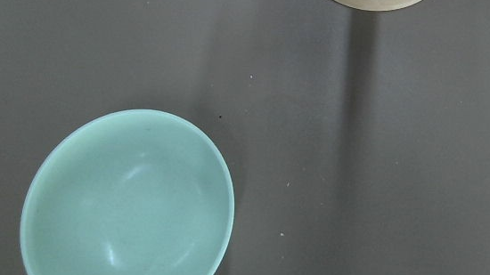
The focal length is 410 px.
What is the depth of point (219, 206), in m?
0.283
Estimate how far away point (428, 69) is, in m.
0.355
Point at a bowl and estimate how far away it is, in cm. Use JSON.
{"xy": [127, 214], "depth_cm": 30.8}
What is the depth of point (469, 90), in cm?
34.8
